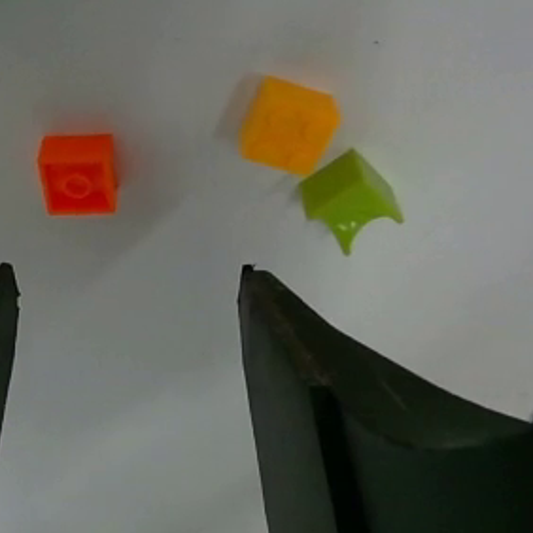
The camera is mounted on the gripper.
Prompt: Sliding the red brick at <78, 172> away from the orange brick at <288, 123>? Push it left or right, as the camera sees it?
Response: left

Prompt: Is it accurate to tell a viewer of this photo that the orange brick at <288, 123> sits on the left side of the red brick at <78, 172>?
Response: no

